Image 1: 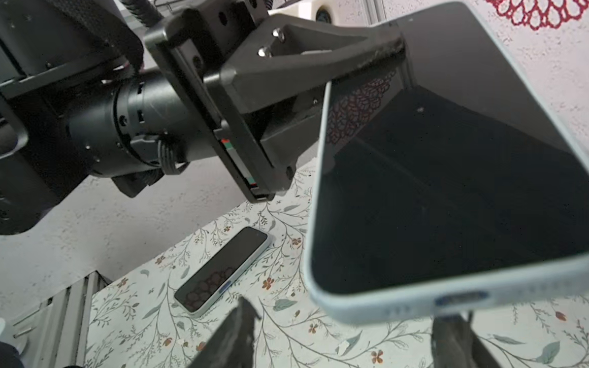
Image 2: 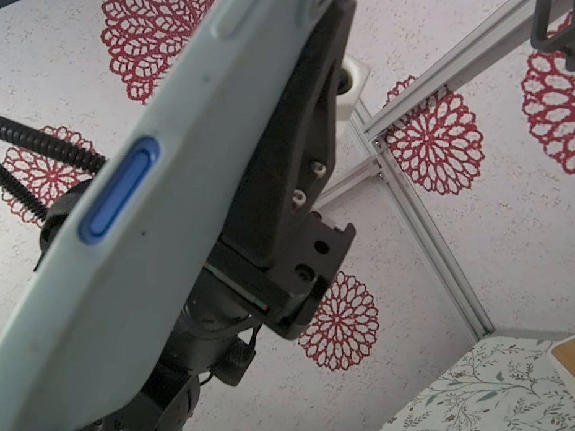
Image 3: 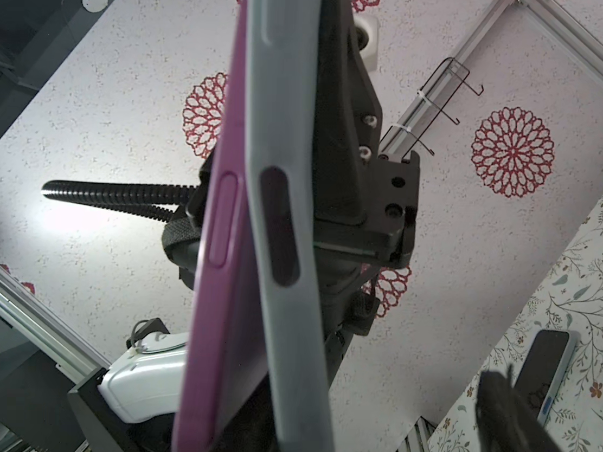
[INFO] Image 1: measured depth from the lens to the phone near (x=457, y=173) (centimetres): 8
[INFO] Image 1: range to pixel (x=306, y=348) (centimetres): 42
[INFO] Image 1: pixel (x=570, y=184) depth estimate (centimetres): 7
